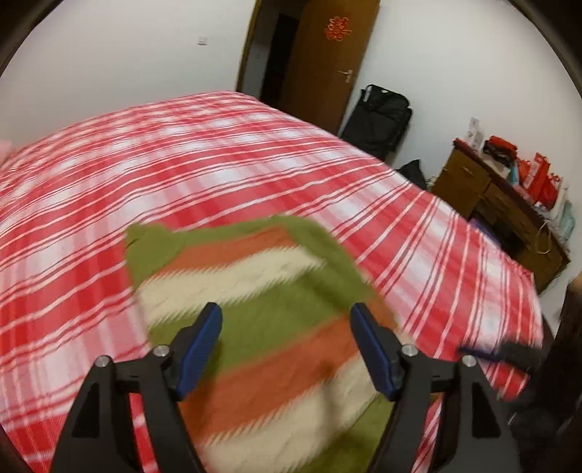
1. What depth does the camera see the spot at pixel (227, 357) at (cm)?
In this image, the depth of the spot at pixel (227, 357) is roughly 13.2 cm.
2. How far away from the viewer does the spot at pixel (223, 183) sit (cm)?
Along the camera's viewing axis, the spot at pixel (223, 183) is 34.8 cm out.
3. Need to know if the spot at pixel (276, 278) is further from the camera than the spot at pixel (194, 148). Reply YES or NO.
NO.
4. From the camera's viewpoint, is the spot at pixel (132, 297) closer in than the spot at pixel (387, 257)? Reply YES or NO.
YES.
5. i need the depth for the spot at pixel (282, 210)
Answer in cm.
The estimated depth of the spot at pixel (282, 210) from the camera is 33.9 cm.
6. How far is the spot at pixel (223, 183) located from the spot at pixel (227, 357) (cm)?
The estimated distance from the spot at pixel (227, 357) to the spot at pixel (223, 183) is 28.7 cm.
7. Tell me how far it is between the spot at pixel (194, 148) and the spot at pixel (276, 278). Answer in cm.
The spot at pixel (194, 148) and the spot at pixel (276, 278) sit about 39.5 cm from each other.
